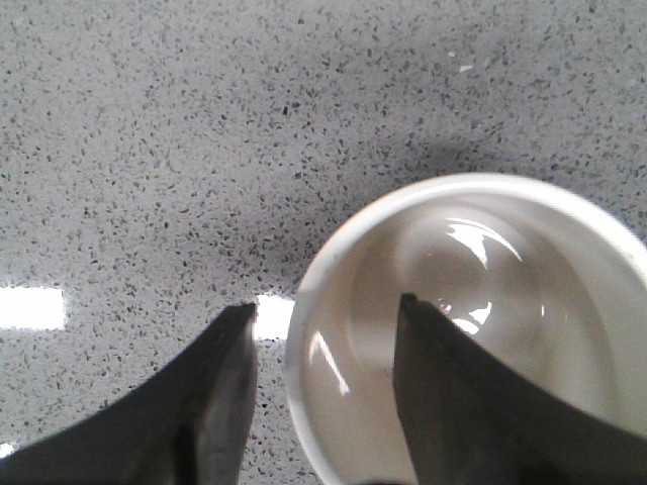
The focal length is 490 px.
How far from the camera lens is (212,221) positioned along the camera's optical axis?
218 millimetres

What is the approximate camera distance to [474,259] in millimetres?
201

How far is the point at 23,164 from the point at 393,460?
20.3 cm

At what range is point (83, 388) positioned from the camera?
8.90 inches

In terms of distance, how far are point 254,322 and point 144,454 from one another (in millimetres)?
55

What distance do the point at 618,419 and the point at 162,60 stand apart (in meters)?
0.214

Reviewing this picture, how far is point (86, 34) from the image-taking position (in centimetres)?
22.6

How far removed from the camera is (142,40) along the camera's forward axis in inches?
8.75

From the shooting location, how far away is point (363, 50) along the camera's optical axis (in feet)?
0.687

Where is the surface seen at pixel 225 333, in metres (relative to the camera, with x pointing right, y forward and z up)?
(-0.020, 0.101, -0.023)

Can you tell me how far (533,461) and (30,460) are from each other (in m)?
0.062

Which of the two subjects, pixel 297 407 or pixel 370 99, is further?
pixel 370 99

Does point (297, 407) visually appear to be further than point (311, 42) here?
No

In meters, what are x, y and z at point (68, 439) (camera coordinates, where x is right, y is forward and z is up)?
(-0.034, 0.065, -0.029)

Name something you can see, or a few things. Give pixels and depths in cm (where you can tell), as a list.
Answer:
- mug (474,333)
- tabletop (201,131): 21.9 cm

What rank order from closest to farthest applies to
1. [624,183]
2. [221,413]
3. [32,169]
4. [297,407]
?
1. [221,413]
2. [297,407]
3. [624,183]
4. [32,169]

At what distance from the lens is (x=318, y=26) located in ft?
0.695

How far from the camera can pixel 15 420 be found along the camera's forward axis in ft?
0.756
